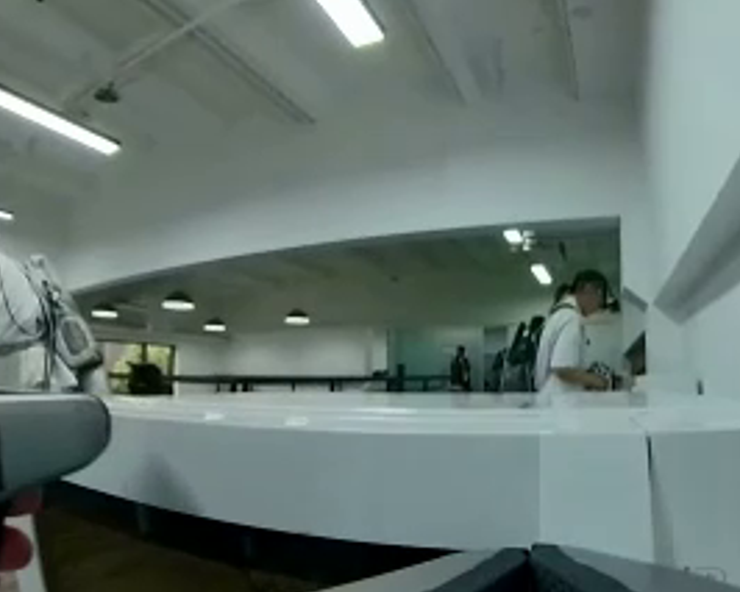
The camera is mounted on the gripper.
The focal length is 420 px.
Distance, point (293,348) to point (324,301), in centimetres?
66.9 cm

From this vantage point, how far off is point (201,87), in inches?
147.6 in

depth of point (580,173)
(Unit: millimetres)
2560 mm

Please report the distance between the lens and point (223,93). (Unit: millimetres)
3816 mm

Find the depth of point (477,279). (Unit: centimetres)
449.2 cm

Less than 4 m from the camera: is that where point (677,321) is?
yes

